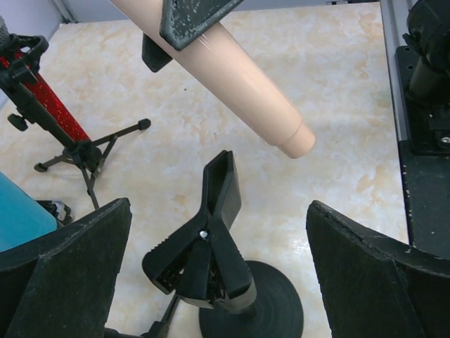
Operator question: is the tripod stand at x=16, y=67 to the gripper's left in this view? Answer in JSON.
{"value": true}
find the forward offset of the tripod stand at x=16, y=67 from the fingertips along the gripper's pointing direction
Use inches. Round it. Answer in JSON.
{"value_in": 8}
